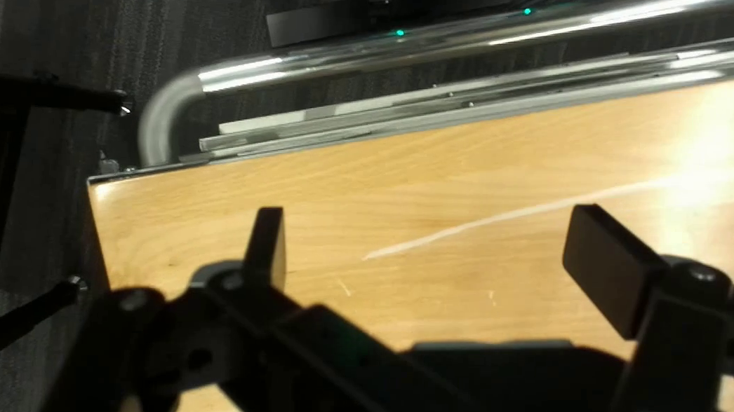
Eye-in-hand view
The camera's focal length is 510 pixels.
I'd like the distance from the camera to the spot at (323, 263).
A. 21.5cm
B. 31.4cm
B.

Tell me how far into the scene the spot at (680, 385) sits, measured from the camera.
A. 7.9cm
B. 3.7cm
A.

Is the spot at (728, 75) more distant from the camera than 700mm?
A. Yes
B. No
B.

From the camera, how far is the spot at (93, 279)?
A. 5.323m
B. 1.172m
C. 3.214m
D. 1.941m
B.

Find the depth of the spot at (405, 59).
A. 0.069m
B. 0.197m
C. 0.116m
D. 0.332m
D.

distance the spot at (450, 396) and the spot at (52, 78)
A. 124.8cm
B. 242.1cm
A.

